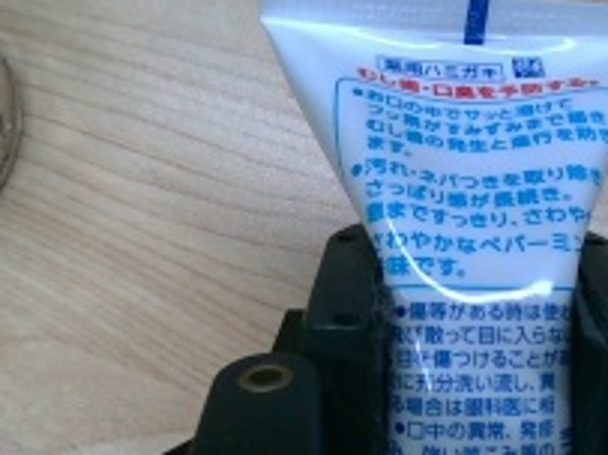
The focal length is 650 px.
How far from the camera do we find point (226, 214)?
5.91 inches

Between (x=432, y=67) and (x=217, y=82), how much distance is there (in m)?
0.086

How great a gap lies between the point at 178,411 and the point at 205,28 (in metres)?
0.090

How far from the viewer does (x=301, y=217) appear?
14.7 cm

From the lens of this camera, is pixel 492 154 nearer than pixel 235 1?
Yes

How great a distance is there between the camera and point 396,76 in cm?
8.4

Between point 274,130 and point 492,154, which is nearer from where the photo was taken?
point 492,154

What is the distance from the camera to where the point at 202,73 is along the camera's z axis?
6.36 inches

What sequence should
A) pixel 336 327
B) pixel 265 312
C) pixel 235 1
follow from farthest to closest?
pixel 235 1
pixel 265 312
pixel 336 327

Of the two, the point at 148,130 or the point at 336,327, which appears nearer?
the point at 336,327

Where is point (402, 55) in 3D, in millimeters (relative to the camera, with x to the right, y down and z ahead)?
(13, -22, 84)

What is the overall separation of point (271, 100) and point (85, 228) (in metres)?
0.051

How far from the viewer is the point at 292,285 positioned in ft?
0.469

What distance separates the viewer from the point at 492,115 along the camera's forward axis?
0.267ft

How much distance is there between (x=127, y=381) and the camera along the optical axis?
0.143m

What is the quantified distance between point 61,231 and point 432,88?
0.102m

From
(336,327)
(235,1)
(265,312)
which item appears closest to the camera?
(336,327)

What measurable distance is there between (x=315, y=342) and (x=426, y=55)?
0.039m

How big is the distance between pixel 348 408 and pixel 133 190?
9.6 cm

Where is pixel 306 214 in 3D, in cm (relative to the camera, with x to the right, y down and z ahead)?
(0.1, -0.3, 14.7)

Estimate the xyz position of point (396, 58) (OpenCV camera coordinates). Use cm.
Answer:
(1.2, -2.2, 8.4)

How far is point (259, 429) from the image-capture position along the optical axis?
6.5 centimetres

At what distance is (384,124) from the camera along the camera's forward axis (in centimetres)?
8.4
